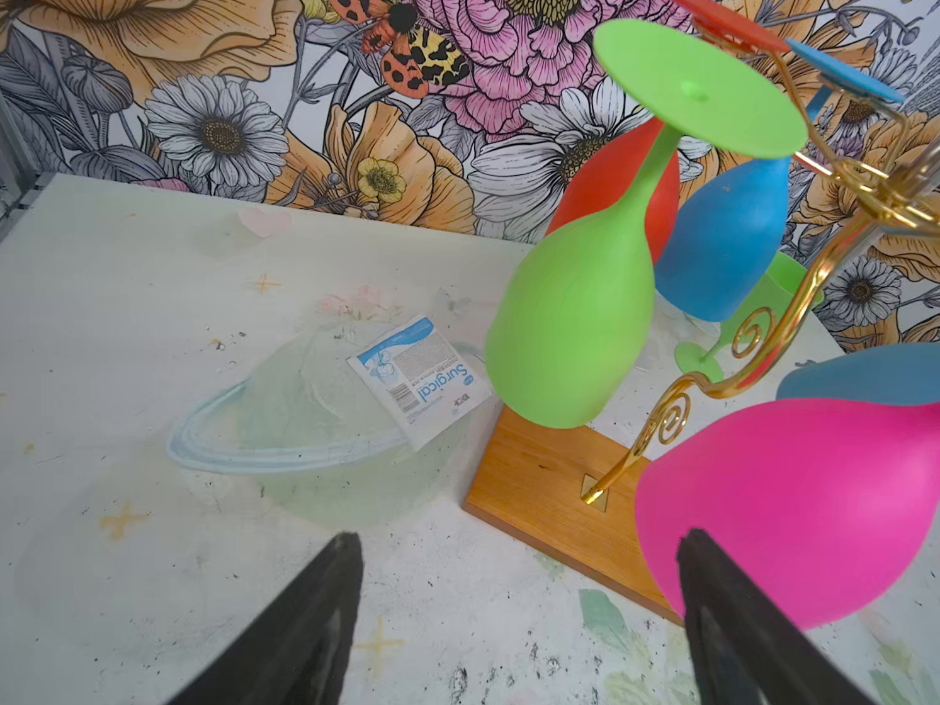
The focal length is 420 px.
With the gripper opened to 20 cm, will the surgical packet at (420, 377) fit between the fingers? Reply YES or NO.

YES.

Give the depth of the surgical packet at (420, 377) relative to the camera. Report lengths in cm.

42.0

